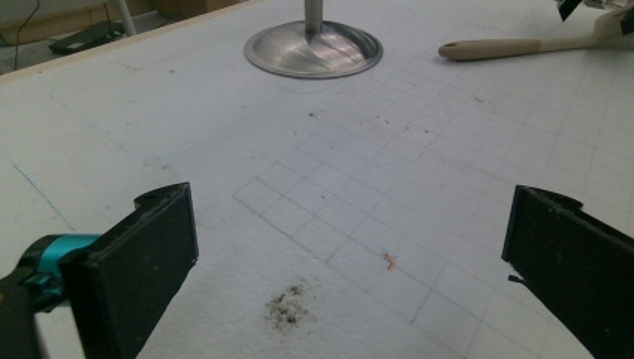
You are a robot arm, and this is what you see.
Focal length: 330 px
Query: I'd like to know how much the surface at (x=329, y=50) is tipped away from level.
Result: 11°
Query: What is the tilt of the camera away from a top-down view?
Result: 46°
